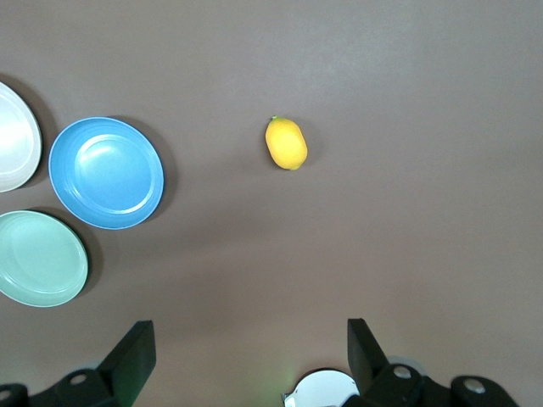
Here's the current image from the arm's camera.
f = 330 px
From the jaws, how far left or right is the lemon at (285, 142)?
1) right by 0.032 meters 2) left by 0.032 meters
1) right by 0.032 meters

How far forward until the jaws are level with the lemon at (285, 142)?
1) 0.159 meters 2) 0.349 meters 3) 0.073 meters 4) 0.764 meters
2) 0.349 meters

